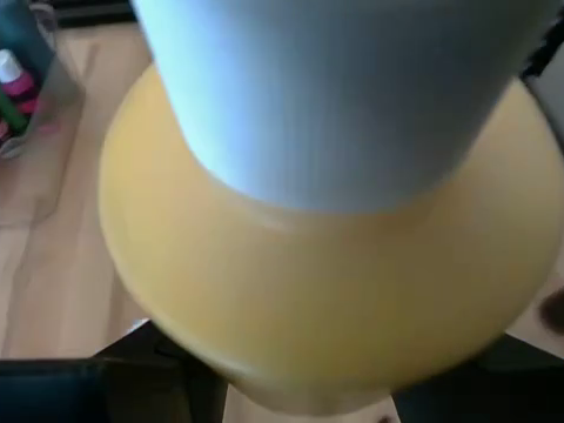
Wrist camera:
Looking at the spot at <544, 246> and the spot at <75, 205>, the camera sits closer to the spot at <544, 246>.
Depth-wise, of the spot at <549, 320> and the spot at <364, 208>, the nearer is the spot at <364, 208>.
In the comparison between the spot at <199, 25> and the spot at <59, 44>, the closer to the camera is the spot at <199, 25>.
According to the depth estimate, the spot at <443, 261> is 0.060 metres from the camera.
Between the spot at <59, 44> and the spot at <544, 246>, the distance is 0.557 metres.
